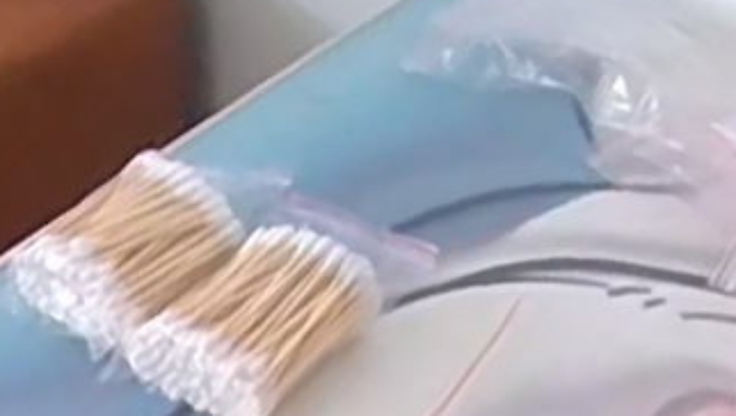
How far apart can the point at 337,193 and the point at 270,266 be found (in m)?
0.093

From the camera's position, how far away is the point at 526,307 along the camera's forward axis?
1.602 feet

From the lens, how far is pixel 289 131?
57.9 centimetres

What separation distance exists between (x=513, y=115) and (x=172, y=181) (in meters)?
0.161

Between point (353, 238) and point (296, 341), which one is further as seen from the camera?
point (353, 238)

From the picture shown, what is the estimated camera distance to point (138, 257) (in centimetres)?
47.7

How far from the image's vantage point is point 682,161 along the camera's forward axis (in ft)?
1.768

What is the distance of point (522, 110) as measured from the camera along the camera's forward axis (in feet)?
1.891

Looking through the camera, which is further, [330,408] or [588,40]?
[588,40]

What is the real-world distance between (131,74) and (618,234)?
35.7cm

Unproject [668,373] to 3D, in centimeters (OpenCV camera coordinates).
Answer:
(10.6, 5.9, 45.8)

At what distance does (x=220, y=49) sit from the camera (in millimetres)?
821

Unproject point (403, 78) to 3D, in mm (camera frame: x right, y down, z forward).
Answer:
(16, -59, 600)

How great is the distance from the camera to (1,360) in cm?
46.7

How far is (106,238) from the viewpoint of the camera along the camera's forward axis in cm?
47.7

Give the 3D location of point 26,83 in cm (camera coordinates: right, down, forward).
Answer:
(-18.7, -6.8, 71.6)

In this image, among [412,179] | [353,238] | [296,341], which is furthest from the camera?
[412,179]

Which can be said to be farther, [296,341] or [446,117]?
[446,117]

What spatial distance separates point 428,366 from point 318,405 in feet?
0.139

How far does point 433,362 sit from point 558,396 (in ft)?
0.152

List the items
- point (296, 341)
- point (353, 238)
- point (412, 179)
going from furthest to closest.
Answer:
point (412, 179)
point (353, 238)
point (296, 341)

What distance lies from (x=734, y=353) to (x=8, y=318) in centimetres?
26.4

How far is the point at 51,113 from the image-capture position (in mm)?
731
